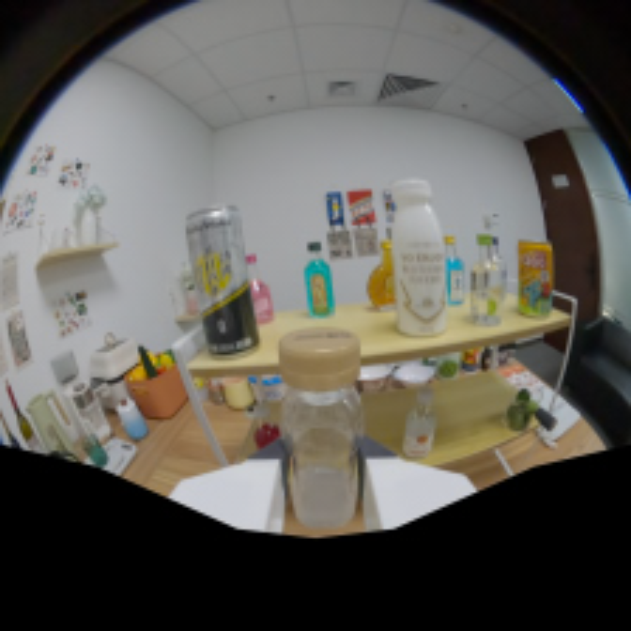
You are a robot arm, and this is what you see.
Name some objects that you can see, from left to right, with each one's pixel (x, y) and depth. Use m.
1. orange basket: [161, 395]; 0.608 m
2. clear glass bottle: [187, 280]; 1.330 m
3. black and silver can: [215, 243]; 0.195 m
4. pink glass bottle: [263, 302]; 0.329 m
5. blue glass bottle: [316, 274]; 0.312 m
6. white bowl: [373, 378]; 0.625 m
7. yellow liquor bottle: [381, 283]; 0.313 m
8. white bowl: [409, 376]; 0.677 m
9. white bottle: [418, 254]; 0.195 m
10. white bottle: [421, 426]; 0.244 m
11. blue glass bottle: [454, 266]; 0.293 m
12. clear glass bottle: [485, 280]; 0.203 m

